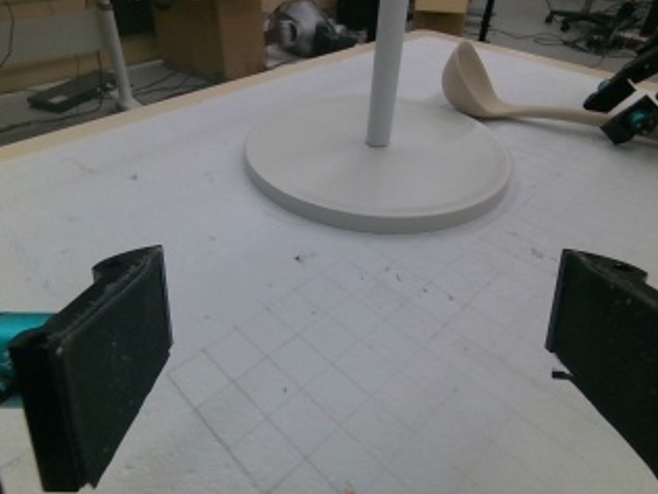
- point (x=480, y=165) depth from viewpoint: 34 centimeters
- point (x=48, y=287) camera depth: 24 centimeters
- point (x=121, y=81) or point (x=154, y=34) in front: point (x=121, y=81)
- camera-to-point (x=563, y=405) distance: 20 centimeters
